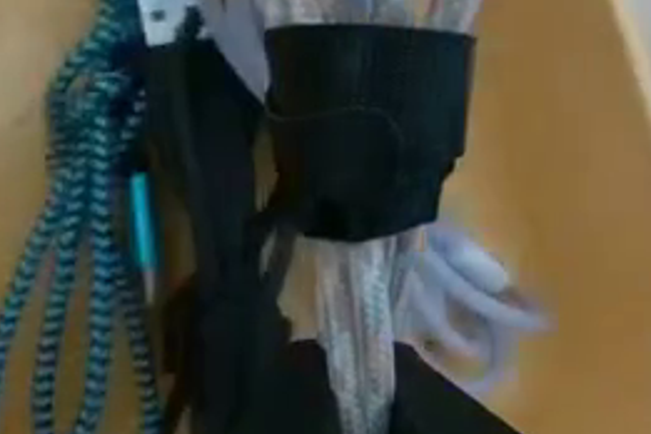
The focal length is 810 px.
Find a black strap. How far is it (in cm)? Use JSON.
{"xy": [365, 130], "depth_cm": 8.6}
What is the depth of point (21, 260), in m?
0.148
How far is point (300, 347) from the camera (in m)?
0.105
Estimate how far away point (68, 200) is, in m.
0.146
